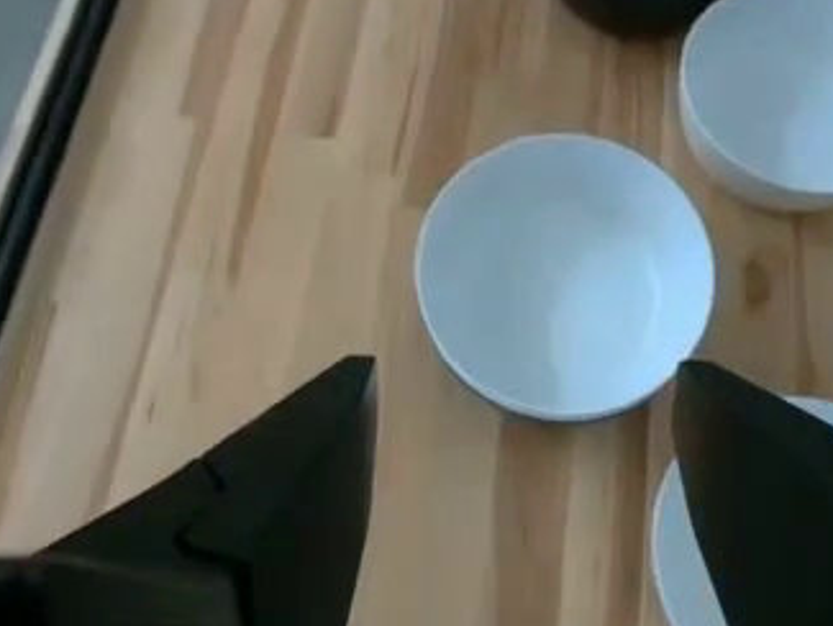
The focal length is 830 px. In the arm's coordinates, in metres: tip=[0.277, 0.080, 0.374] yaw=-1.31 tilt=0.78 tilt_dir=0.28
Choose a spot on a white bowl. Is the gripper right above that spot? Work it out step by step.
White bowl: at (565, 262)
Spot straight below the gripper: (500, 578)
Offset right in the image ~ 0.043 m
Offset up in the image ~ 0.179 m
Image right, in the arm's axes = (cos(yaw), sin(yaw)) = (cos(-1.31), sin(-1.31)) = (0.258, -0.966)
Image up, in the arm's axes = (-sin(yaw), cos(yaw)) = (0.966, 0.258)
Move = offset right * image right + offset up * image up = 0.043 * (0.258, -0.966) + 0.179 * (0.966, 0.258) = (0.184, 0.005) m
Goal = tip + move = (0.277, 0.080) + (0.184, 0.005) = (0.461, 0.085) m
Distance to move = sqrt(0.184**2 + 0.005**2) = 0.184 m
Lined up (within 0.02 m)? 0.184 >= 0.02, so no
